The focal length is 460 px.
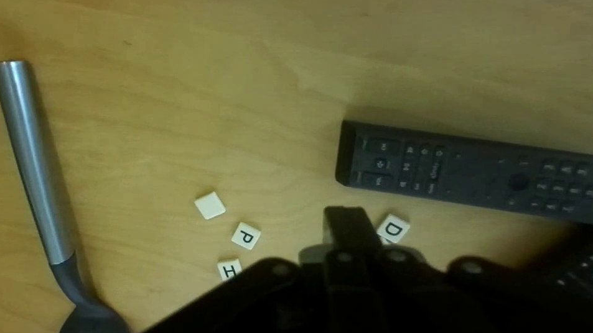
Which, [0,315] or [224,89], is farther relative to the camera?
[0,315]

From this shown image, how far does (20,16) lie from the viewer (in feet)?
1.01

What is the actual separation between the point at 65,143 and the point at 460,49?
0.958ft

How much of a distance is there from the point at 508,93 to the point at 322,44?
0.12m

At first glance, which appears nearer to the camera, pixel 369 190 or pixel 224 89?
pixel 224 89

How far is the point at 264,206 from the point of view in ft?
1.16

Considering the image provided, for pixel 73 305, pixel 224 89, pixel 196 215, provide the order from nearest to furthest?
1. pixel 224 89
2. pixel 196 215
3. pixel 73 305

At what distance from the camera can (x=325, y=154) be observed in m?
0.33

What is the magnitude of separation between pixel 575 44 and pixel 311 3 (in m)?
0.16

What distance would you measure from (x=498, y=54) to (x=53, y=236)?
34.8cm

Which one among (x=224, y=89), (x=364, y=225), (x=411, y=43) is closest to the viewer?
(x=364, y=225)

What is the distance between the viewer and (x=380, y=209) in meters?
0.35

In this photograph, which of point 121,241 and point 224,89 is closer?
point 224,89

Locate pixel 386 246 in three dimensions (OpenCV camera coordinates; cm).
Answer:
(2.6, 2.4, 13.6)

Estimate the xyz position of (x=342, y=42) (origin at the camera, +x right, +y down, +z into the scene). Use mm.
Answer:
(29, -79, 296)

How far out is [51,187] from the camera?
347mm

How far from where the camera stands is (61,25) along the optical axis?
308 mm

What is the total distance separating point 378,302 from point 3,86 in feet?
1.04

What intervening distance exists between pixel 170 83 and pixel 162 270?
0.17m

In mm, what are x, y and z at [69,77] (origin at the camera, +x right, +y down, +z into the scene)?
(-165, -65, 323)

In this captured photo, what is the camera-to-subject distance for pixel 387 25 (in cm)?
29.0

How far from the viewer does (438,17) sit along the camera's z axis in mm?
285

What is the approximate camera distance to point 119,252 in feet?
1.28
